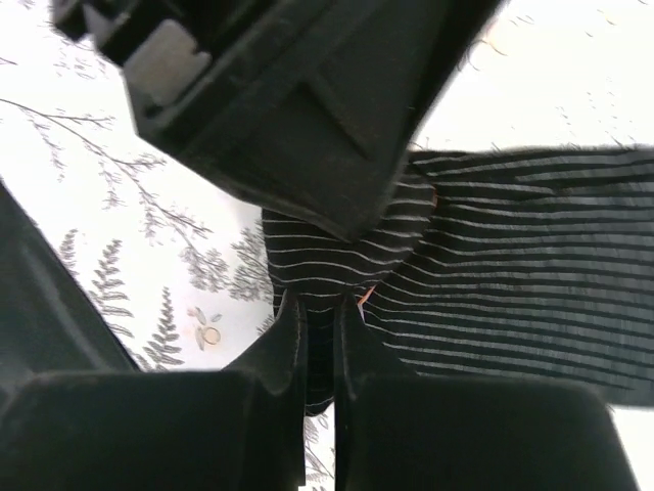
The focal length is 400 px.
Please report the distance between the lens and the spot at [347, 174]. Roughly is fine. Roughly 101mm.
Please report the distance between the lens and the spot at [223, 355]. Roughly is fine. Roughly 174mm.
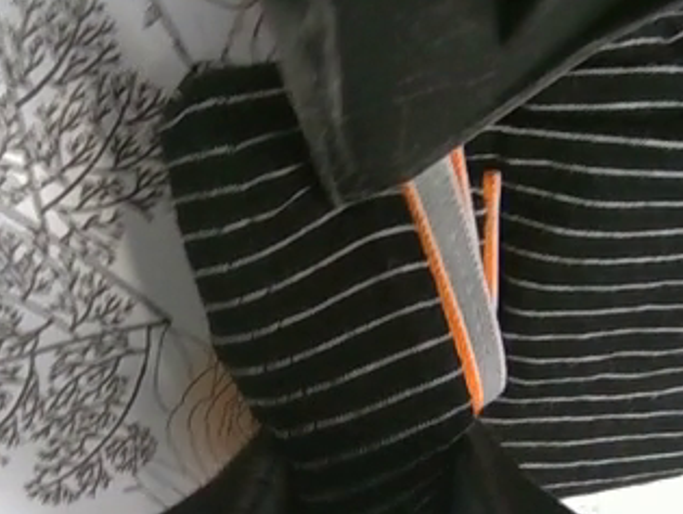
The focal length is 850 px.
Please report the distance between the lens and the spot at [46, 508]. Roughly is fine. Roughly 147mm.
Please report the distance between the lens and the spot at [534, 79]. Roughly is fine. Roughly 98mm.
